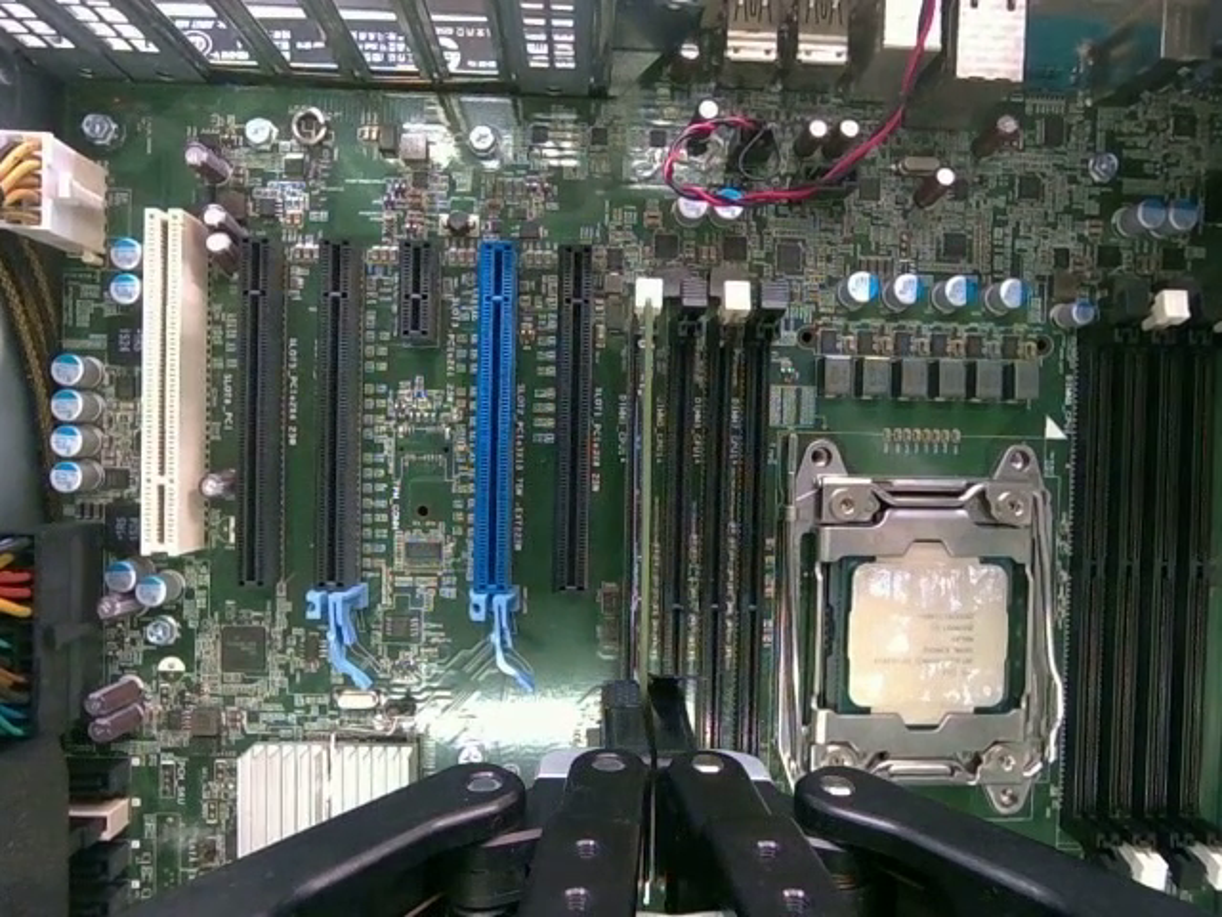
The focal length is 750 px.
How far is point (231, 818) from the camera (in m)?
0.201
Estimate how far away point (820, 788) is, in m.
0.104
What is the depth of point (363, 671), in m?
0.202
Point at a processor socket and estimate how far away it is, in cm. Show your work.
Pixel: (930, 642)
Edges: (914, 780), (927, 478)
Span in pixels = √((927 − 914)² + (780 − 478)²) = 302 px
Actual span ≈ 8.2 cm
Depth = focal length × actual span / span in pixels = 750 × 8.2 / 302 = 20.4 cm
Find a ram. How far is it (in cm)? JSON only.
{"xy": [642, 495], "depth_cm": 20.2}
